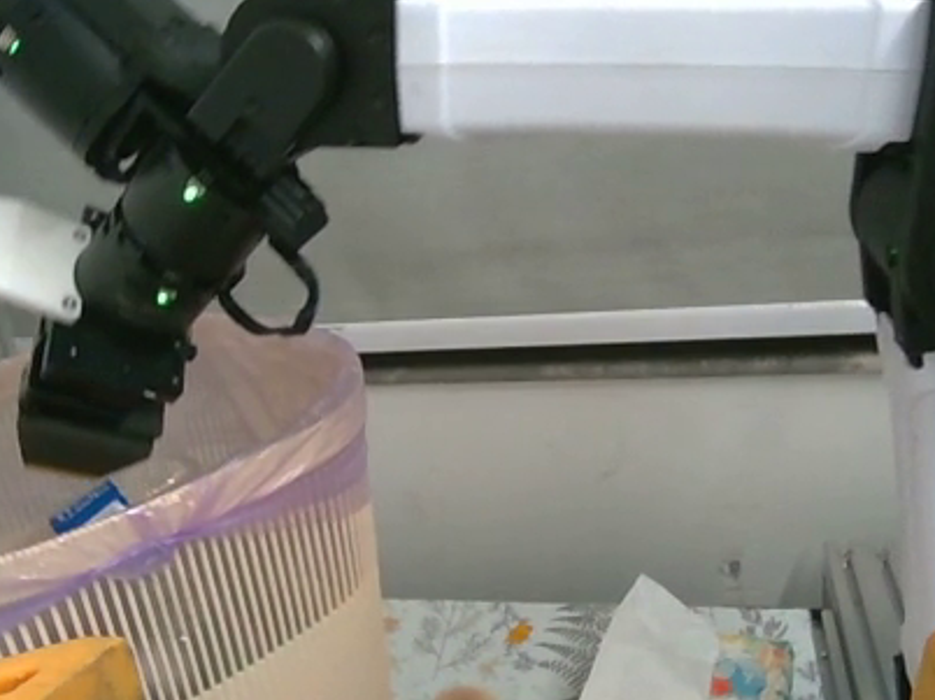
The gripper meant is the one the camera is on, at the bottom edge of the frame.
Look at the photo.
The bin @ (126, 596) sideways from the fingers: how far?
Best guess: 16.1 cm left.
